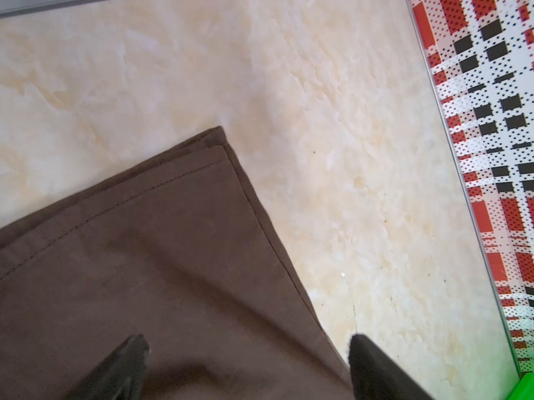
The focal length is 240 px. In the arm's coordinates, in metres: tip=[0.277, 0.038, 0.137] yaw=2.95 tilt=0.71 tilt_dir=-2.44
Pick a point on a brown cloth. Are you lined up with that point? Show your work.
Brown cloth: at (156, 255)
Spot straight below the gripper: (176, 285)
Gap right in the picture ~ -0.016 m
Gap up in the picture ~ 0.025 m
Picture right, in the arm's axes = (cos(yaw), sin(yaw)) = (cos(2.95), sin(2.95)) = (-0.982, 0.190)
Picture up, in the arm's axes = (-sin(yaw), cos(yaw)) = (-0.190, -0.982)
Move = gap right * picture right + gap up * picture up = -0.016 * (-0.982, 0.190) + 0.025 * (-0.190, -0.982) = (0.011, -0.028) m
Goal = tip + move = (0.277, 0.038) + (0.011, -0.028) = (0.288, 0.010) m
Length of the move = sqrt(0.011**2 + (-0.028)**2) = 0.030 m
Lined up (within 0.02 m)? 0.030 >= 0.02, so no
